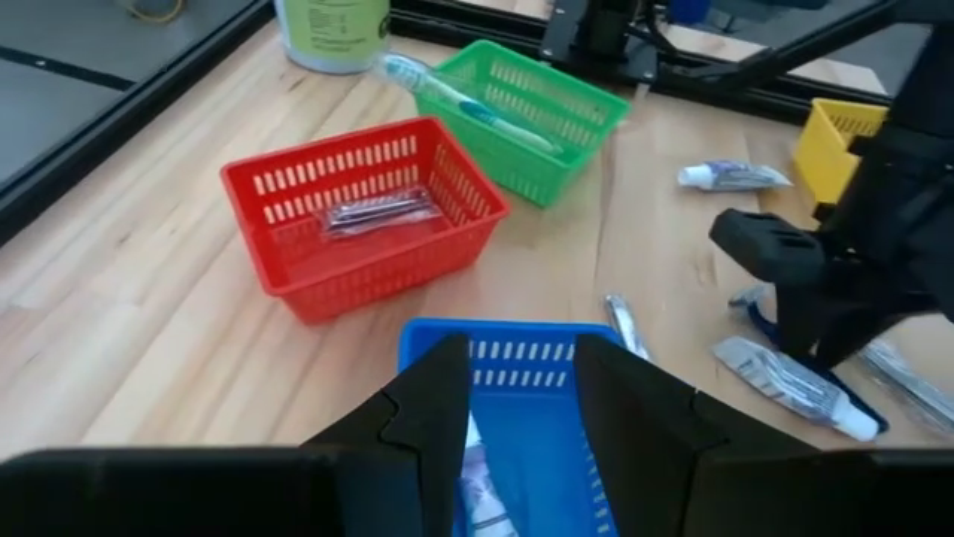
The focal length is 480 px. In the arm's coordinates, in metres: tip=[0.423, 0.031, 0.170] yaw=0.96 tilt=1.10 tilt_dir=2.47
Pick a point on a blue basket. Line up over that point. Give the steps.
Blue basket: at (528, 433)
Spot straight below the gripper: below the picture
Gap right in the picture ~ 0.035 m
Gap up in the picture ~ 0.058 m
Picture right, in the arm's axes = (cos(yaw), sin(yaw)) = (cos(0.96), sin(0.96)) = (0.574, 0.819)
Picture up, in the arm's axes = (-sin(yaw), cos(yaw)) = (-0.819, 0.574)
Move = gap right * picture right + gap up * picture up = 0.035 * (0.574, 0.819) + 0.058 * (-0.819, 0.574) = (-0.027, 0.062) m
Goal = tip + move = (0.423, 0.031) + (-0.027, 0.062) = (0.396, 0.093) m
Length of the move = sqrt((-0.027)**2 + 0.062**2) = 0.068 m
Already lined up (within 0.02 m)? 0.068 >= 0.02, so no
